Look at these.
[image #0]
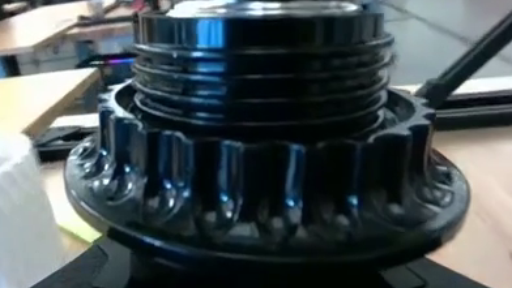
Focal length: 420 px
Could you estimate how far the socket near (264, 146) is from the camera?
Roughly 0.058 meters

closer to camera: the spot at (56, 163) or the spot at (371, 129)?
The spot at (371, 129)

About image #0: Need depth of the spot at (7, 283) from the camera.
Roughly 0.299 meters

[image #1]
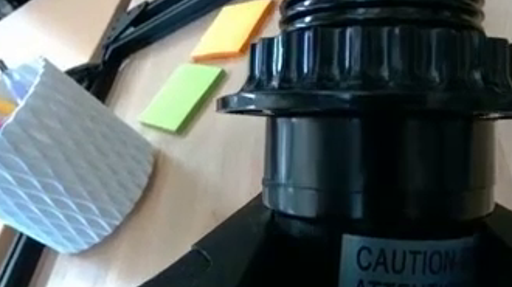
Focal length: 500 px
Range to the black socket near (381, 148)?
Roughly 0.071 meters

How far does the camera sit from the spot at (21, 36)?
Roughly 1.172 meters

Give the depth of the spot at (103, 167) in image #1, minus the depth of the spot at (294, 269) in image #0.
0.362 meters

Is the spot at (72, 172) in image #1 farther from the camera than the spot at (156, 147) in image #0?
Yes

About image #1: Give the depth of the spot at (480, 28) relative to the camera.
Roughly 0.075 meters

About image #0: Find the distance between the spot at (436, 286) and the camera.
Roughly 0.064 meters

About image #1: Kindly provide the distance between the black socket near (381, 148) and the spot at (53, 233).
Roughly 0.397 meters

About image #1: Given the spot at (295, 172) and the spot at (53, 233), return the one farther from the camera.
The spot at (53, 233)

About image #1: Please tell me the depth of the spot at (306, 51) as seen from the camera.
Roughly 0.075 meters

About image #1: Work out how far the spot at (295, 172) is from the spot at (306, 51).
Roughly 0.019 meters

